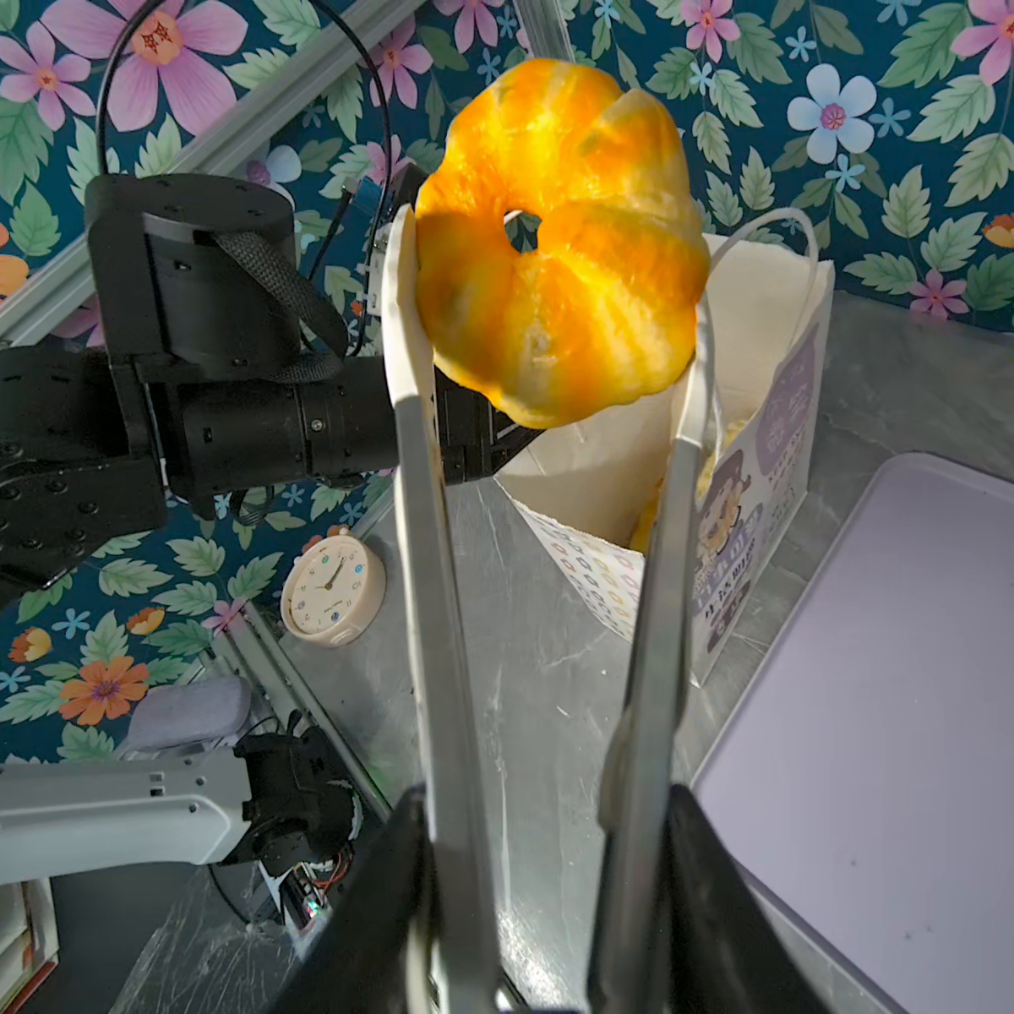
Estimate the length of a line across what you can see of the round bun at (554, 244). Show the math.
Physical span ~ 8.3 cm
Edges: (510, 70), (596, 410)
Span in pixels = sqrt((596 - 510)**2 + (410 - 70)**2) = 351 px
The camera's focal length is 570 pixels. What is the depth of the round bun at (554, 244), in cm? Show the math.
Distance = focal length * physical span / span in pixels = 570 * 8.3 / 351 = 13.5 cm
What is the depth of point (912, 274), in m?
0.616
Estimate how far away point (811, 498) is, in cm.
55.9
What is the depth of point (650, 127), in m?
0.138
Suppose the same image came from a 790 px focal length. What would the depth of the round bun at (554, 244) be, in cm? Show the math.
Distance = focal length * physical span / span in pixels = 790 * 8.3 / 351 = 18.7 cm
